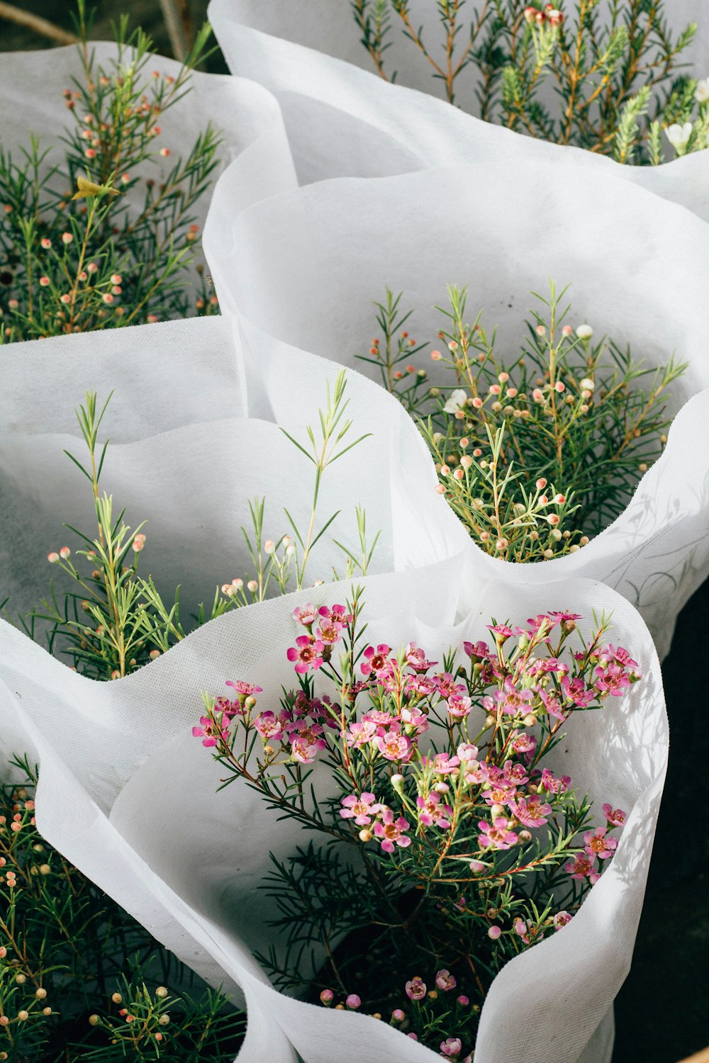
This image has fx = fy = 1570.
Q: Depth reading at the point at <28, 418> (cm)?
A: 79.9 cm
Q: I want to know how far the flowering sprig at pixel <424, 803> is from the camera. Use cm.
A: 64.5 cm
Q: I'd like the distance from the camera to the point at <364, 214>. Use cm.
A: 83.7 cm
Q: Compute the norm of the vector from the flowering sprig at pixel <424, 803> to the point at <28, 418>. Use cm.
A: 30.0 cm
Q: What depth does the camera see the point at <439, 189> at (cm)?
A: 82.6 cm
Q: Between the point at <364, 214> and the point at <638, 250>, how far is it (cm)?
A: 14.5 cm
Q: I'm checking: the point at <638, 250> further than 60 cm from the camera?
A: yep
